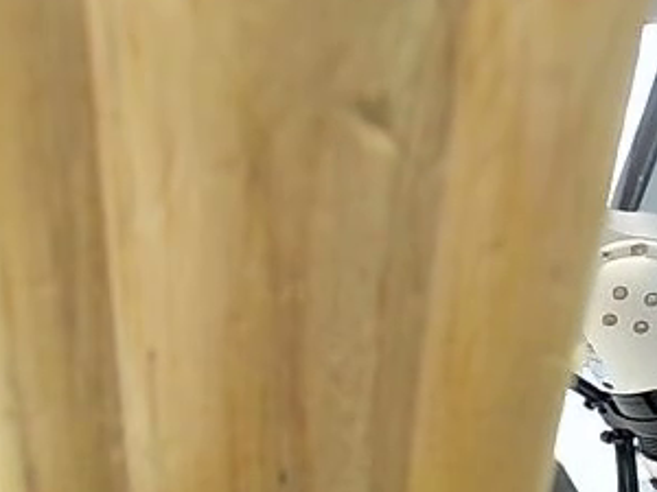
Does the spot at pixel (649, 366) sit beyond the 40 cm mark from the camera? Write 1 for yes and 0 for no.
0
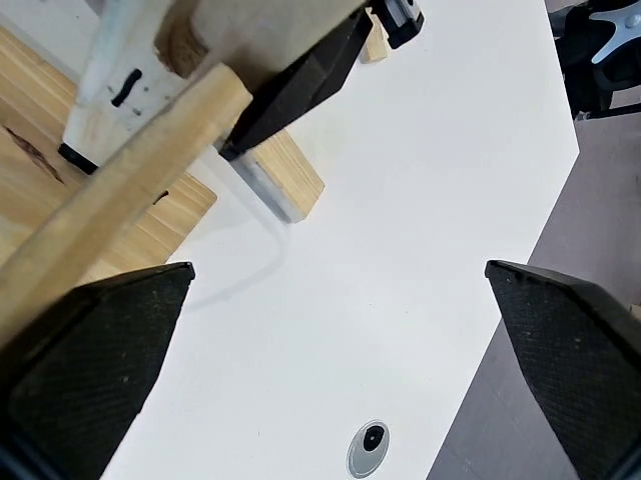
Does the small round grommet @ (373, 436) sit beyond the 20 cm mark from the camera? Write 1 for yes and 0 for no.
1
